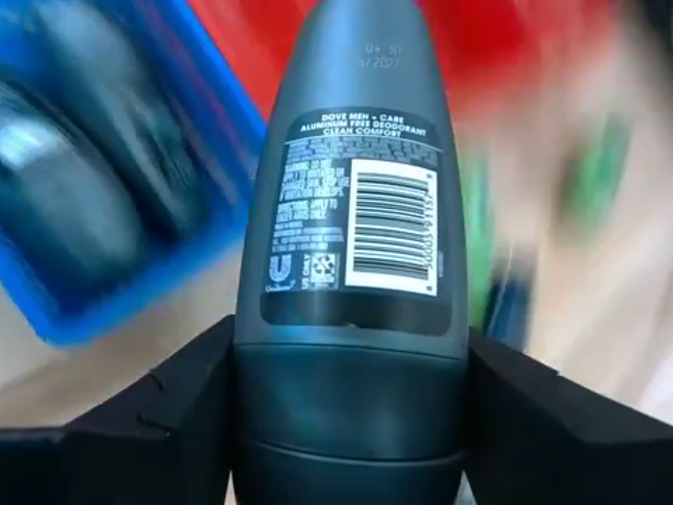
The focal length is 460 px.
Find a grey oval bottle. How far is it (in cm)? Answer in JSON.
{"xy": [356, 211], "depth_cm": 8.0}
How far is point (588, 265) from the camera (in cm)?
35.9
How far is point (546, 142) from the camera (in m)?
0.373
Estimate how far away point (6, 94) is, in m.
0.171
